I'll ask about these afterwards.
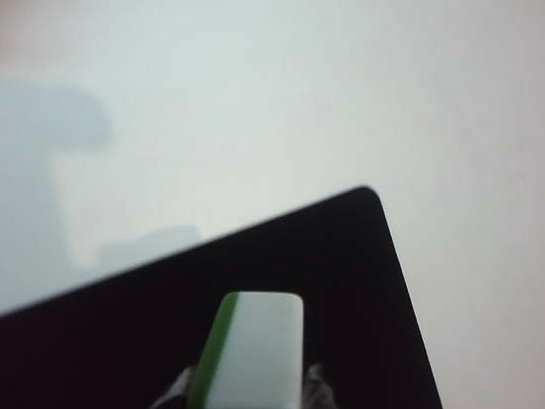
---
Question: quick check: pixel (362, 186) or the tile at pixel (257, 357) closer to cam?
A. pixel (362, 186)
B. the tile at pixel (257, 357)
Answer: B

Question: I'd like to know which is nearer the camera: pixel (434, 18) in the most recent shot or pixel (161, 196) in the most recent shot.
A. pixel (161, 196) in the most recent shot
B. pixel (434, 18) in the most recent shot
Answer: A

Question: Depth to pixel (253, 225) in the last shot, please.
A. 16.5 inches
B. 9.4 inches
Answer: B

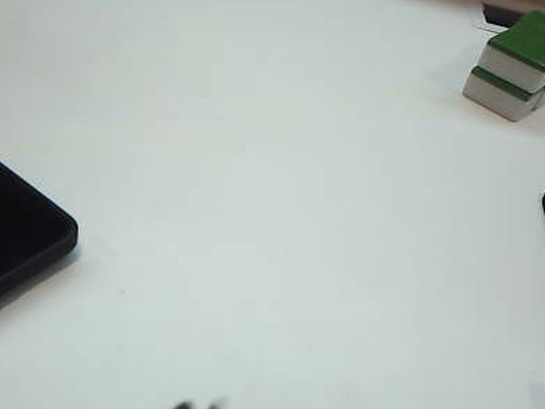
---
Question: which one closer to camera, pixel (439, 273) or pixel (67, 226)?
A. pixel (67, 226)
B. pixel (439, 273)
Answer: A

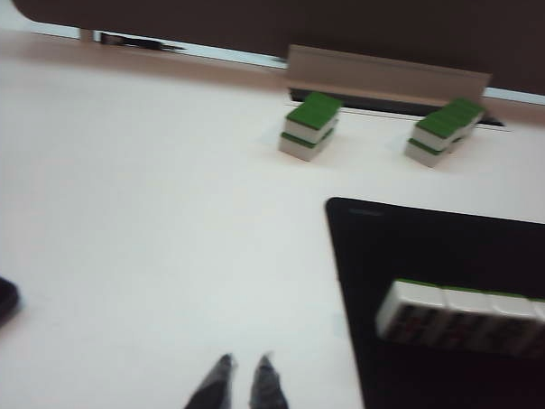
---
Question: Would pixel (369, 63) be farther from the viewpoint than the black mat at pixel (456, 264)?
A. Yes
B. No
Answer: A

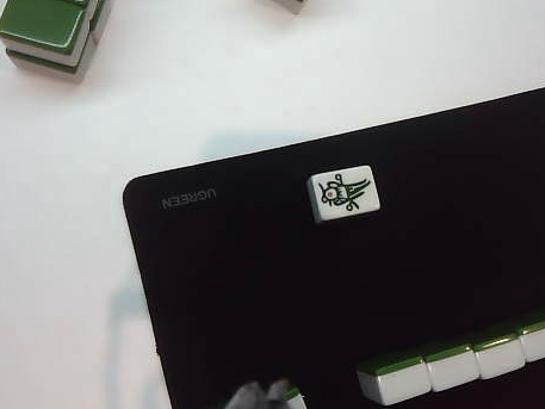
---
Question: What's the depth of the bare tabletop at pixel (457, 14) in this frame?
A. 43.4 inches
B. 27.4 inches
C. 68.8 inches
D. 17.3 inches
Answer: D

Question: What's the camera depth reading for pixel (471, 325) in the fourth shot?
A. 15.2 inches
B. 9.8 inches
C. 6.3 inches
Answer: A

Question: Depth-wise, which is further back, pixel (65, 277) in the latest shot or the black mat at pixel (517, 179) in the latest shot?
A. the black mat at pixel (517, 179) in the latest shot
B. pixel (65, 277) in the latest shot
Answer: A

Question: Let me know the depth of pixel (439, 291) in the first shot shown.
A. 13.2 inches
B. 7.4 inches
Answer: A

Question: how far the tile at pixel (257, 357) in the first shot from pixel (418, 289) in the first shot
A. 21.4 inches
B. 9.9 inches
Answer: B

